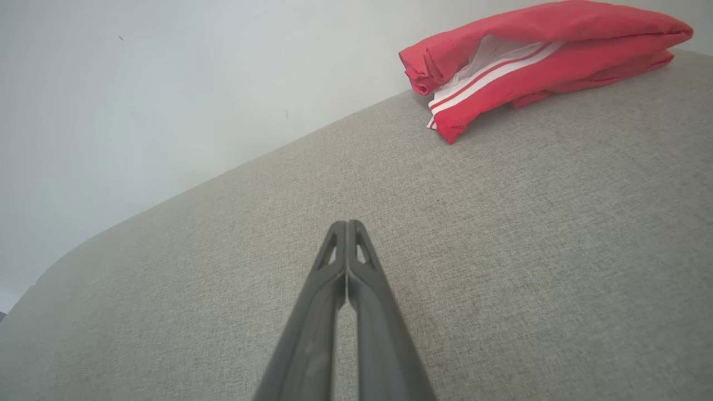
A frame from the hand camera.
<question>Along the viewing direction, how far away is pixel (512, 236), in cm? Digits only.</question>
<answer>16.3</answer>
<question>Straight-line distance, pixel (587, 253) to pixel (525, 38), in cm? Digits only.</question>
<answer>18.0</answer>
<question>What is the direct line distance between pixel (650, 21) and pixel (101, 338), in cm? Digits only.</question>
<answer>53.5</answer>
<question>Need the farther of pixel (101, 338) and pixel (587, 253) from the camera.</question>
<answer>pixel (101, 338)</answer>
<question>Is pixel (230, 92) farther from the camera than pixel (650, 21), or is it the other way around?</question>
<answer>pixel (230, 92)</answer>
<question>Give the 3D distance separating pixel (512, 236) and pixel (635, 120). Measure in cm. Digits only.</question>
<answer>14.1</answer>
